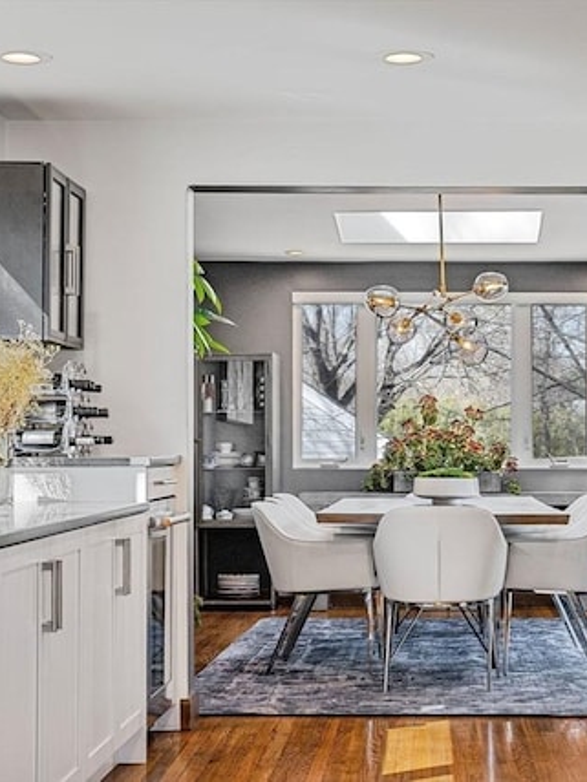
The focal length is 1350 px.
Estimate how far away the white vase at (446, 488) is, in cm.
704.3
